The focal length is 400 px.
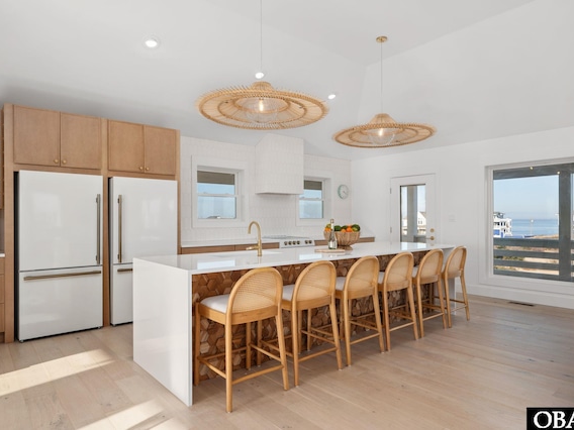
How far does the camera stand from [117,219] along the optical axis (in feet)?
14.3

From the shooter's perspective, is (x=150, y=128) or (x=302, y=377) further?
(x=150, y=128)

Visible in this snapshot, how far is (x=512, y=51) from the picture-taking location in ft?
15.3

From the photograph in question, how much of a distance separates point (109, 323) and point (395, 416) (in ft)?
10.8

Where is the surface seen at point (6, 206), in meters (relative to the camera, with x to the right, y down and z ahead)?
(-2.73, -0.08, 3.82)

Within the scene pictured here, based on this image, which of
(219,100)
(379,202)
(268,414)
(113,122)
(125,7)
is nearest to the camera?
(268,414)

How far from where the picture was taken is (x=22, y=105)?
4212mm

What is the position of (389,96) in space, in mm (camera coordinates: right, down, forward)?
(1518, -1760, 5947)

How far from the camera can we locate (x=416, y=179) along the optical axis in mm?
6926

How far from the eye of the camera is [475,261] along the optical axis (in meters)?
6.13

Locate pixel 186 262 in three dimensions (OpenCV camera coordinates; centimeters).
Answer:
(-74, 35, 292)

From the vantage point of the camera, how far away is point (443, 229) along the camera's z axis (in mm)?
6534

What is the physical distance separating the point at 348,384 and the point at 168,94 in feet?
12.6

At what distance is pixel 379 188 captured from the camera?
24.6 feet

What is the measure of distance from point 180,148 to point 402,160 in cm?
389

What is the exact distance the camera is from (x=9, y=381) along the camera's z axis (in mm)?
2925

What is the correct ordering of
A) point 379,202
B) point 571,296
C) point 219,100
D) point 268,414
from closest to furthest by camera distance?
point 268,414
point 219,100
point 571,296
point 379,202

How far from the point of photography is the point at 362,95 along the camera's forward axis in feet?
20.4

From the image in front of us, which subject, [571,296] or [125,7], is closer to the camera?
[125,7]

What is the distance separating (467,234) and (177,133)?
4537 mm

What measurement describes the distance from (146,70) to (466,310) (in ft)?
15.2

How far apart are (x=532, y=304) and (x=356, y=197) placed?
11.4ft

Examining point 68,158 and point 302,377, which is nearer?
point 302,377
